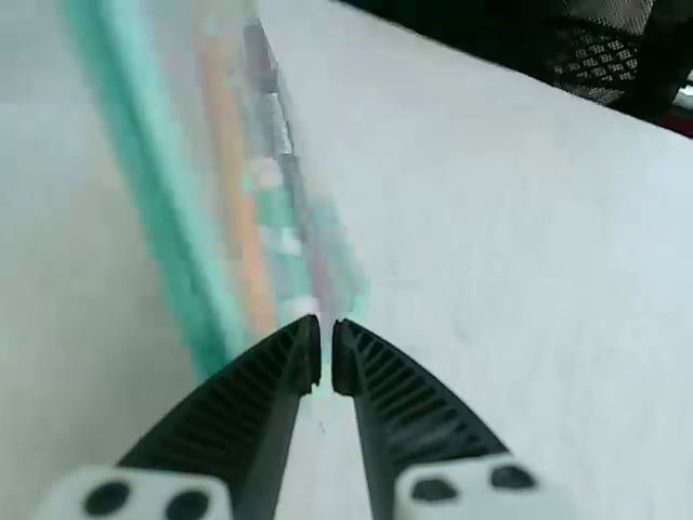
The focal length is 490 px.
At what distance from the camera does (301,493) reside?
21.6 centimetres

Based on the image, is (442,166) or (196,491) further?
(442,166)

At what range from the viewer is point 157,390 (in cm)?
23.2

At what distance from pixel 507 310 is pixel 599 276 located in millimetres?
74

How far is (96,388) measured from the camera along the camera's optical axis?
0.228 metres

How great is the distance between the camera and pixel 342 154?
0.344m

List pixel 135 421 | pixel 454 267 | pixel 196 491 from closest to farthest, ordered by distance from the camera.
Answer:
pixel 196 491, pixel 135 421, pixel 454 267

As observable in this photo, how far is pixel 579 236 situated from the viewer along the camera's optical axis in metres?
0.332

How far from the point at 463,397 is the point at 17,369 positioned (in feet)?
0.709

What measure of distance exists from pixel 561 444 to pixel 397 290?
0.382ft

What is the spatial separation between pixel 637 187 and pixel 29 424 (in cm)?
40.6

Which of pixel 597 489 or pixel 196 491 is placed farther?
pixel 597 489

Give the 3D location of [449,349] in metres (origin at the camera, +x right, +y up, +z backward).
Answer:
(0.050, -0.049, -0.269)

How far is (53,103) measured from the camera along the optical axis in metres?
0.329

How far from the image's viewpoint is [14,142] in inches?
12.01

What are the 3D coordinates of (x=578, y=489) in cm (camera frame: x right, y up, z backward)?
(10.7, -11.2, -23.9)

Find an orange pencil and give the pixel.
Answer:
(233,217)

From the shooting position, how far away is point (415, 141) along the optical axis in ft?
1.189
